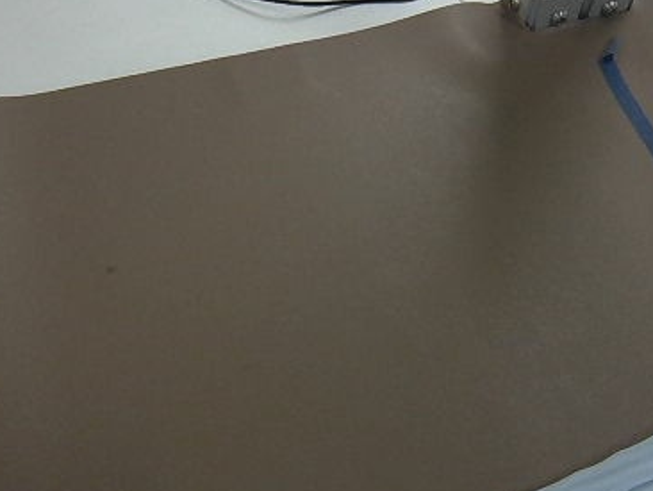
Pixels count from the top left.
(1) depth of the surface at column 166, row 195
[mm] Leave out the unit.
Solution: 398
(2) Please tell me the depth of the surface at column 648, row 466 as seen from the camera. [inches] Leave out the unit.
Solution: 12.9
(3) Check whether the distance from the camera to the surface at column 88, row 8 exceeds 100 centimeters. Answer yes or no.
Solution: No
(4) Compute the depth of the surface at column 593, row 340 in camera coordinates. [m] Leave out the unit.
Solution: 0.360
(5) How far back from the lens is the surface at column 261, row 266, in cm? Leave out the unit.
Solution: 37.7
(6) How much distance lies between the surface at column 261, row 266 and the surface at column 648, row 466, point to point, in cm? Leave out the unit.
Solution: 18.3
